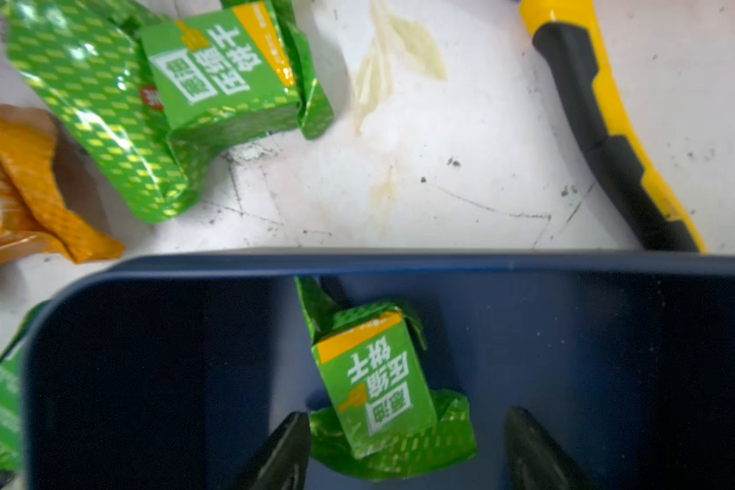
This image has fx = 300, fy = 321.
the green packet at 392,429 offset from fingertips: Left 0.5 centimeters, down 0.6 centimeters and forward 0.4 centimeters.
